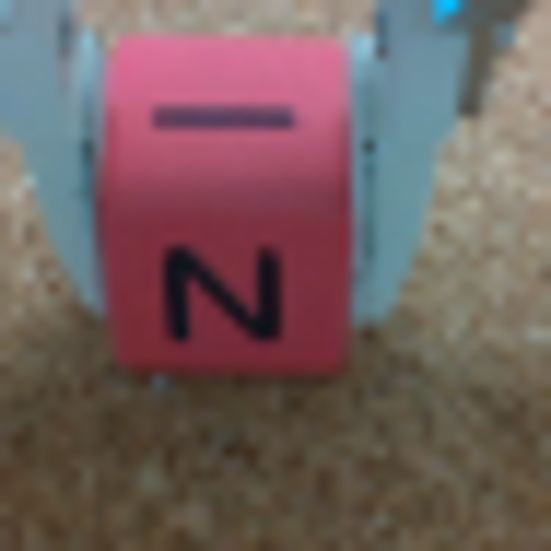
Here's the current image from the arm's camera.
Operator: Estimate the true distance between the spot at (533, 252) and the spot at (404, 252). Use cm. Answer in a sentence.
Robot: The actual distance between the spot at (533, 252) and the spot at (404, 252) is close to 3.0 cm.
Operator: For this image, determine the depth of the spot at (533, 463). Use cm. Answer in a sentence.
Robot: From where the picture was taken, the spot at (533, 463) is about 17.6 cm away.
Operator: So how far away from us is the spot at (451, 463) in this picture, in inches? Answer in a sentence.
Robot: In camera coordinates, the spot at (451, 463) has a depth of 6.9 in.
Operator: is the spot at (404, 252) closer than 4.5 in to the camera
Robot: No.
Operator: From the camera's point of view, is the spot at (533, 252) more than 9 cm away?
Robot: Yes.
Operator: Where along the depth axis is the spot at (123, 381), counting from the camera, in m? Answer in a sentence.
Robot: In this image, the depth of the spot at (123, 381) is roughly 0.183 m.
